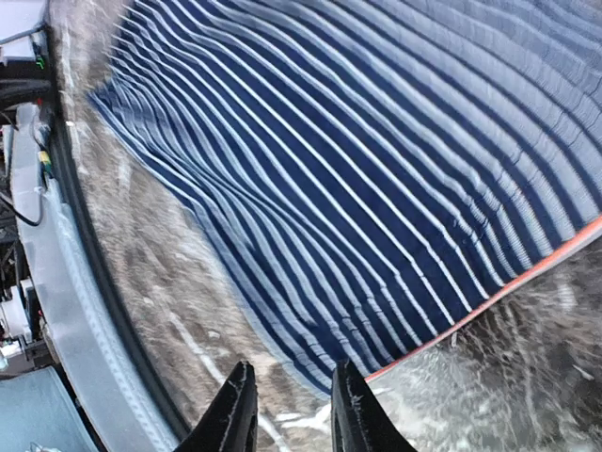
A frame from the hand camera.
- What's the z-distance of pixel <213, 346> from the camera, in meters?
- 0.171 m.
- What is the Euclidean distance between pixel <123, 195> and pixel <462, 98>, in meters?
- 0.209 m.
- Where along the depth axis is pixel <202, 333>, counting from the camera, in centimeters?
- 17.4 cm.
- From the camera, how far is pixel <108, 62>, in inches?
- 7.9 in.
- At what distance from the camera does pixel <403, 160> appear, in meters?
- 0.096 m.
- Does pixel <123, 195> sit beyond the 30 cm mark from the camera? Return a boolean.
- False
